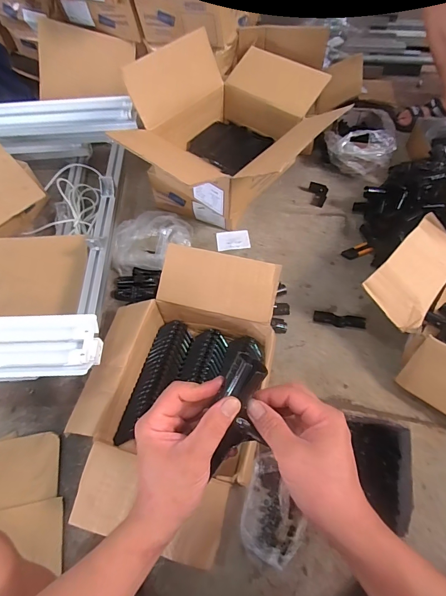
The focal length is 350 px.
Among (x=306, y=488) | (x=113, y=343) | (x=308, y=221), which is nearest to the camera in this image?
(x=306, y=488)

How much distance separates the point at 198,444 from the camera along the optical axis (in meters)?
0.306

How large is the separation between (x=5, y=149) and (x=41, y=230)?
317 mm

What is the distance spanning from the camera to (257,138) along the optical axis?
1.065 meters

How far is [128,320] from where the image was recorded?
802mm

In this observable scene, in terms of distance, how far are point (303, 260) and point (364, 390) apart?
14.86 inches

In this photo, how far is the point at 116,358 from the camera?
28.73 inches

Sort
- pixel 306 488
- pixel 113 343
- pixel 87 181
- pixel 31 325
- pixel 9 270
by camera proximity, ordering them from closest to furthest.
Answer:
pixel 306 488 < pixel 31 325 < pixel 113 343 < pixel 9 270 < pixel 87 181

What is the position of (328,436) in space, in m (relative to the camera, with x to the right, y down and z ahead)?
(0.093, 0.121, 0.304)

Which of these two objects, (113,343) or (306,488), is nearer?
(306,488)

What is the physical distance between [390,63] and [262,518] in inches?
72.92

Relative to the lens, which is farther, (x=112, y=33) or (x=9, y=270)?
(x=112, y=33)

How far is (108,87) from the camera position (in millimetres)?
1293

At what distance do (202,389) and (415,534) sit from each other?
610 millimetres

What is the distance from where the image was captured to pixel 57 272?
37.48 inches

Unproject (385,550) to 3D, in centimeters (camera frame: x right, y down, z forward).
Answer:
(12.8, 19.8, 27.2)

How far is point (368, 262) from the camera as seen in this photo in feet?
3.181

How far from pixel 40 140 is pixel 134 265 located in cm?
61.0

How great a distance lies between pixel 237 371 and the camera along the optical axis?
33.8 cm

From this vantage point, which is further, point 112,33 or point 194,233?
point 112,33

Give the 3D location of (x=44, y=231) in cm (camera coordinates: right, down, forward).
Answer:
(-54.9, -20.2, 106.4)

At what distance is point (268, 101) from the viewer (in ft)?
3.203

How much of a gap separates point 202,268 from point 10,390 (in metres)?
0.532
